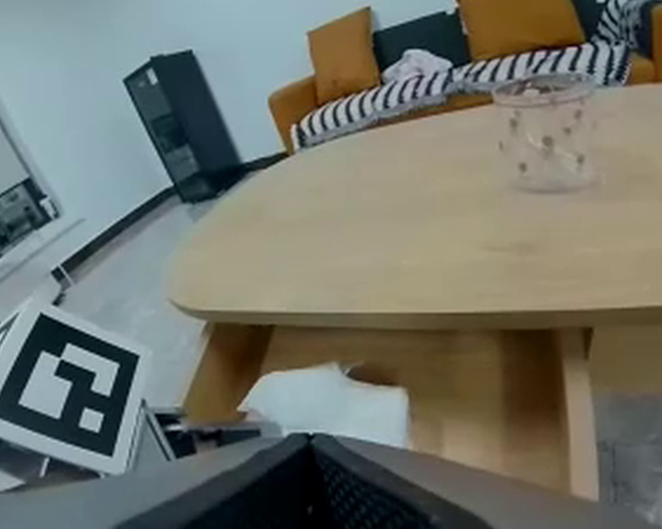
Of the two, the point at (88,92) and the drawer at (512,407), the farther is the point at (88,92).
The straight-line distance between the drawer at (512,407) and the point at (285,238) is 11 inches.
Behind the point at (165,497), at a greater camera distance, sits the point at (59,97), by 83 inches.
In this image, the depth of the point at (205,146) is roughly 93 inches.
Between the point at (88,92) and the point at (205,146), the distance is 48 inches.
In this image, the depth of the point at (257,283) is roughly 13 inches.
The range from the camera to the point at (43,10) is 76 inches.
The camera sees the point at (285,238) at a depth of 15 inches.
